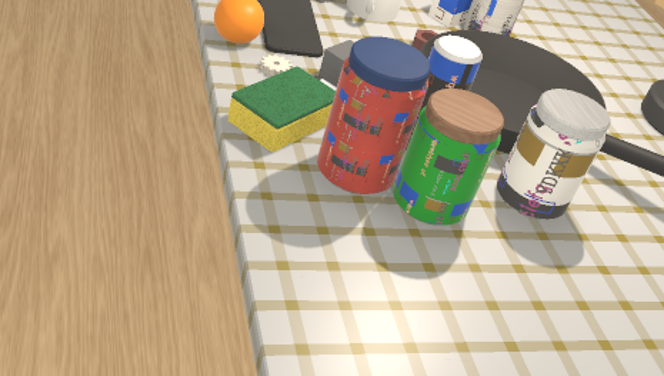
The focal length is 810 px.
### Find the real distance, not the image one, between the sponge seen at x=282, y=107 and the jar seen at x=553, y=153. A rough figure will do.
0.28 m

### Tell me the distance between the camera and the jar seen at x=553, y=153. A rough figure will do.
0.83 m

### Is the camera more than 0.6 m away from point x=420, y=57? Write 1 for yes and 0 for no.
1

